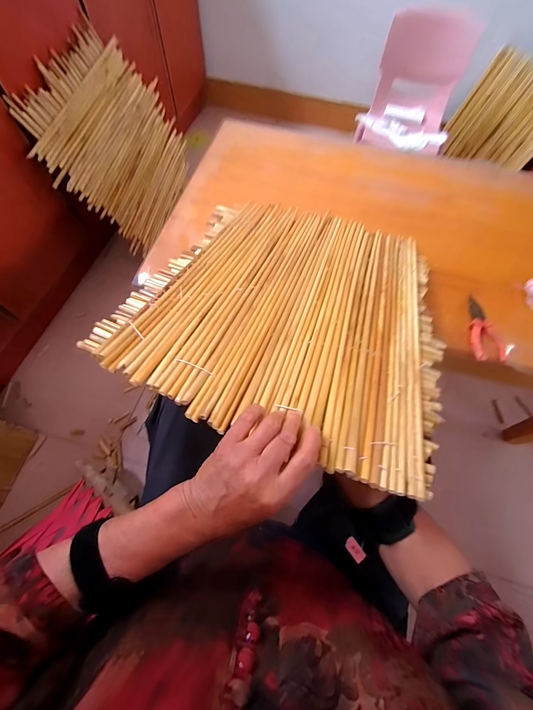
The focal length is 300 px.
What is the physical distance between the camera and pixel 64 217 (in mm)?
895

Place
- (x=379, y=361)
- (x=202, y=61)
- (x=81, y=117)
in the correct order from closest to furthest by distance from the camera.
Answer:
(x=379, y=361) < (x=81, y=117) < (x=202, y=61)

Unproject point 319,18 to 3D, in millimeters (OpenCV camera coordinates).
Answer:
(222, -1419, 1268)

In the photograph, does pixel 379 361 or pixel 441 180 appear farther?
pixel 441 180

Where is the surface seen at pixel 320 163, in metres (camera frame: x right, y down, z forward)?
(0.137, -0.482, 0.759)

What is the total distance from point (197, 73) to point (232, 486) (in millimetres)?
1804

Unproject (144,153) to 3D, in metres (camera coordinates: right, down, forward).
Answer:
(-0.412, -0.679, 1.015)

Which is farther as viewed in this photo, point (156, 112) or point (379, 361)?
point (156, 112)

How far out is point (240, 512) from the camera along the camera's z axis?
9.71 inches

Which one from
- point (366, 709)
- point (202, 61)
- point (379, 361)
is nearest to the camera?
point (366, 709)

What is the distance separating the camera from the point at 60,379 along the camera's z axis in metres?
0.930

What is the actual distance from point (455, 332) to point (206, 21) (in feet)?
5.539

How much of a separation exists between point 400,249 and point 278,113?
4.559 feet

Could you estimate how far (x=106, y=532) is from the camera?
9.94 inches

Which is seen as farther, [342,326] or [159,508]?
[342,326]

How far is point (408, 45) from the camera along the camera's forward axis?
3.271 feet

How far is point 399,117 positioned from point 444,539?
1.383 metres

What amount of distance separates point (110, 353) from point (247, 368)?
6.21 inches

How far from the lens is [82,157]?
2.764 feet

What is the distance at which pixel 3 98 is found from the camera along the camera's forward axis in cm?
67.2

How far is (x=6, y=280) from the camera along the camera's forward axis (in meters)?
0.861

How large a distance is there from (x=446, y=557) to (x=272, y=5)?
6.305 ft

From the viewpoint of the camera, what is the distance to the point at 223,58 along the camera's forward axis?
54.93 inches
